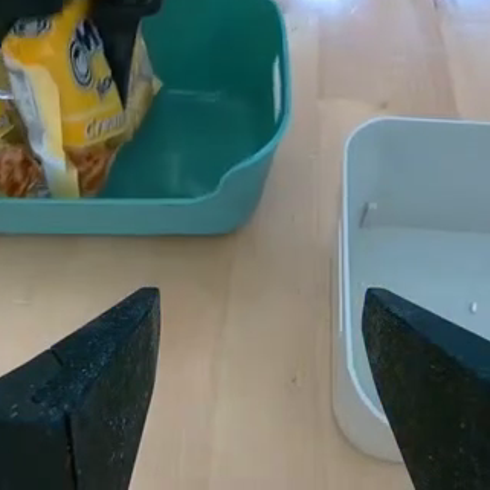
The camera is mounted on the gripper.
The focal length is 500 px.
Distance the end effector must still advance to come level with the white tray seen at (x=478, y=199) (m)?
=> 0.154
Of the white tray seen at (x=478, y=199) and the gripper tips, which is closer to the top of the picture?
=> The white tray seen at (x=478, y=199).
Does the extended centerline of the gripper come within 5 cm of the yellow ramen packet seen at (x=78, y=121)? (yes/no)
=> No.
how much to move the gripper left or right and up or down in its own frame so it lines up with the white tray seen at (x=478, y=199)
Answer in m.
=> 0.130 right / 0.023 down
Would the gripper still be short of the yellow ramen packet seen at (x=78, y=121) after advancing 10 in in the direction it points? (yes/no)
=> No.
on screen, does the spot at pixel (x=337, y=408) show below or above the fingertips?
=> Below.
